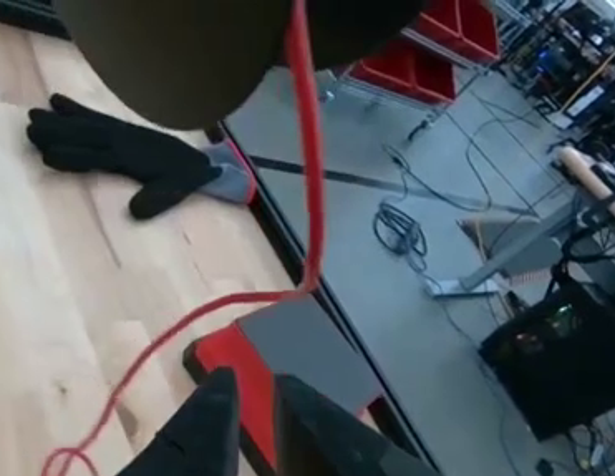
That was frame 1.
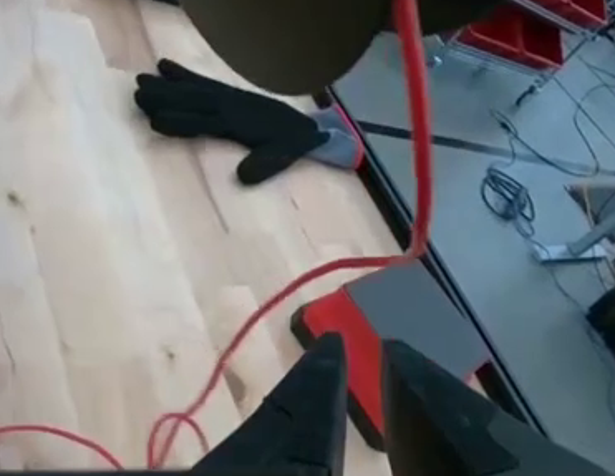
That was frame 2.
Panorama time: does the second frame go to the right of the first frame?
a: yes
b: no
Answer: b: no
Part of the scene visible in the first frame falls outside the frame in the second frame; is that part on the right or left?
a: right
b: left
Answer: a: right
